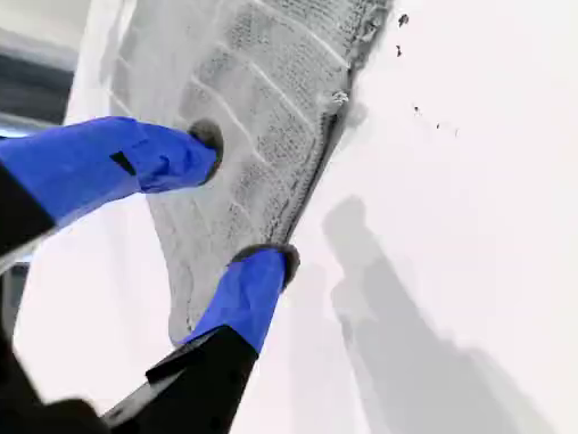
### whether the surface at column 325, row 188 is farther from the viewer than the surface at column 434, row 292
Yes

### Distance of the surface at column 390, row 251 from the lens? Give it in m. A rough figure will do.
0.14 m

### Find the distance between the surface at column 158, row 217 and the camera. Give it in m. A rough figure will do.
0.30 m

